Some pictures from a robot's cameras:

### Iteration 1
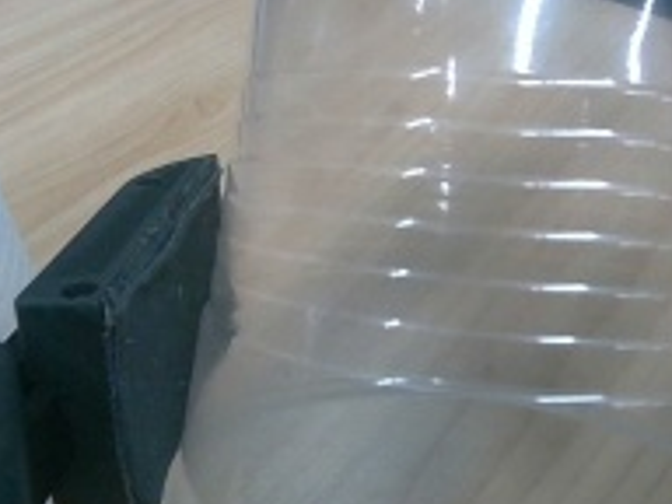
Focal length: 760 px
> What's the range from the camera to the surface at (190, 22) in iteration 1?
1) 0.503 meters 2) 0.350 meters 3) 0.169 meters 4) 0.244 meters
2)
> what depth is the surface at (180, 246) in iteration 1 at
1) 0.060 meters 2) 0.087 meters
2)

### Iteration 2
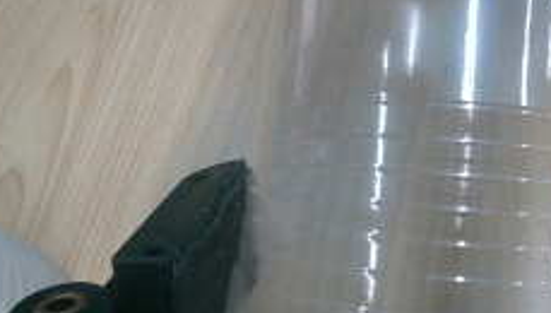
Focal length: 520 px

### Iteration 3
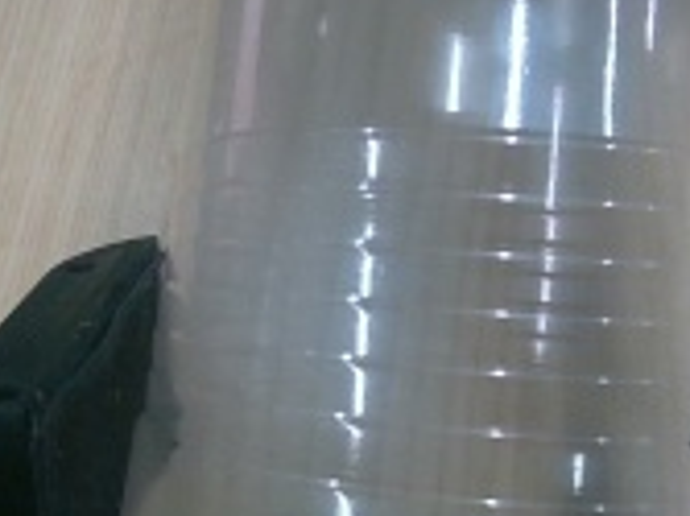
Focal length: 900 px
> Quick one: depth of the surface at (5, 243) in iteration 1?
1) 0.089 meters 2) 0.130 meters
2)
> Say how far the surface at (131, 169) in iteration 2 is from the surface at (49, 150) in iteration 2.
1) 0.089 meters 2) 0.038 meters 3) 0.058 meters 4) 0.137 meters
2)
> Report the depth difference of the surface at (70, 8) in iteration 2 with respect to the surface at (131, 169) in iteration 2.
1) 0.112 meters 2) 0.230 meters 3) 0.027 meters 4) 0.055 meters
4)
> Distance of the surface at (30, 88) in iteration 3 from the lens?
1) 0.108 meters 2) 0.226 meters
2)
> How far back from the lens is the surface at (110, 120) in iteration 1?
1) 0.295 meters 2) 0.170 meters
1)
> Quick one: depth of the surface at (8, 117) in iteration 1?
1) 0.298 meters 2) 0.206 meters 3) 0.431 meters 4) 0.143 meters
1)
